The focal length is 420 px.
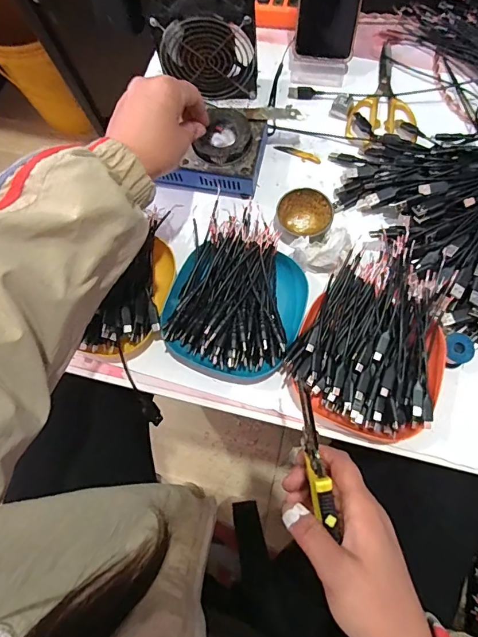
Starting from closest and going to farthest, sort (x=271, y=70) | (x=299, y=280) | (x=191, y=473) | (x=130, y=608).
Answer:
(x=130, y=608) → (x=299, y=280) → (x=271, y=70) → (x=191, y=473)

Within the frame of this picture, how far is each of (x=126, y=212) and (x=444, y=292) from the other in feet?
1.01

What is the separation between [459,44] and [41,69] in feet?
3.07

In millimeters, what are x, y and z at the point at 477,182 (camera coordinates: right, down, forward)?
(262, -150, 434)

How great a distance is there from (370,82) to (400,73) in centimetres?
4.0

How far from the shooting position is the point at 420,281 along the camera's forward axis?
407 millimetres

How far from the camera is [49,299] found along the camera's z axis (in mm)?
299

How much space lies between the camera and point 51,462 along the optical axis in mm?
449

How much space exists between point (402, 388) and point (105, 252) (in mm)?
277

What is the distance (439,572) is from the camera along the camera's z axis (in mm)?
424

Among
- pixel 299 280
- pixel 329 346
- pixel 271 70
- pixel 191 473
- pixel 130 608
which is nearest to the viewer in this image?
pixel 130 608

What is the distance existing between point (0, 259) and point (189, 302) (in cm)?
17.4

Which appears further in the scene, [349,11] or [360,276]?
[349,11]

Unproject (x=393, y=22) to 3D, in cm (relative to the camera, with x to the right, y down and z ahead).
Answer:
(21.9, -42.0, 54.5)

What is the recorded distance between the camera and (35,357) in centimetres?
30.5

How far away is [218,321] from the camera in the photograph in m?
0.40

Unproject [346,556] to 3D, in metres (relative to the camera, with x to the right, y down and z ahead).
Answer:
(0.070, 0.153, 0.281)

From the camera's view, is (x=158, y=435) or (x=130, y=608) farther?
(x=158, y=435)

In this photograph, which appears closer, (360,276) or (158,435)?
(360,276)

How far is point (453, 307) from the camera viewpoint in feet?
1.39

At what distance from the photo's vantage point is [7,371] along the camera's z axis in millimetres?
293

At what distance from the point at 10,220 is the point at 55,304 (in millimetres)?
64

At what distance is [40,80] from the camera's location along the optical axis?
101.0cm
